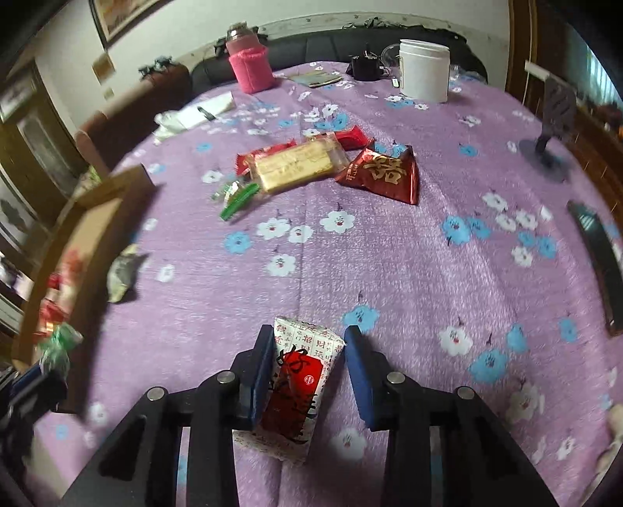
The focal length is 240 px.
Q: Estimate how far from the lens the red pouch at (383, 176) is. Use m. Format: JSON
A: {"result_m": 0.171}
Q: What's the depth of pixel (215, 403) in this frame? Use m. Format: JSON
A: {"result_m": 0.063}
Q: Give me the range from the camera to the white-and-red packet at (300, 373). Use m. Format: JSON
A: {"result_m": 0.102}
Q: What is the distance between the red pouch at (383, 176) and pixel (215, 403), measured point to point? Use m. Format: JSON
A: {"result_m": 0.181}
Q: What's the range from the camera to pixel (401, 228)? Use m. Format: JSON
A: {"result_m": 0.161}
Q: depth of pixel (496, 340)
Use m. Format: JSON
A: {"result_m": 0.107}
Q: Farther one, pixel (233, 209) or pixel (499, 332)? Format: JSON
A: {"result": "pixel (233, 209)"}
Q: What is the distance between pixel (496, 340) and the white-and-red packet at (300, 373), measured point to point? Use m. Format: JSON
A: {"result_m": 0.117}
